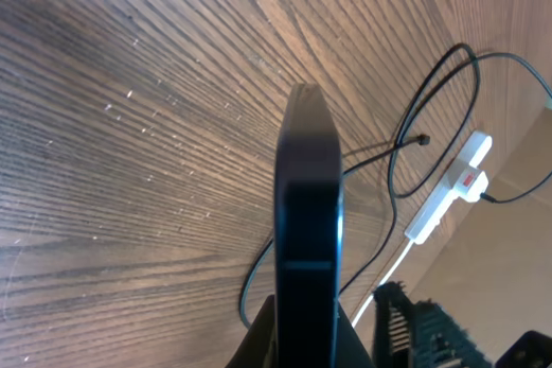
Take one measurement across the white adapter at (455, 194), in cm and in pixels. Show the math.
Real size ≈ 20.5 cm
Edges: (422, 243), (492, 142)
Size in pixels = √((492 - 422)² + (243 - 142)²) = 123 px
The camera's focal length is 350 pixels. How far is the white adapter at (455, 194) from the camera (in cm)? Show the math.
Distance from the camera = focal length × real size / size in pixels = 350 × 20.5 / 123 = 58.3 cm
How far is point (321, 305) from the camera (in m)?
0.058
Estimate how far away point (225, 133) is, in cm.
20.6
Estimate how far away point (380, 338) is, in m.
0.275
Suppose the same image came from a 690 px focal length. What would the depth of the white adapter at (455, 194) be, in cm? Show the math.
Distance from the camera = focal length × real size / size in pixels = 690 × 20.5 / 123 = 115.0 cm
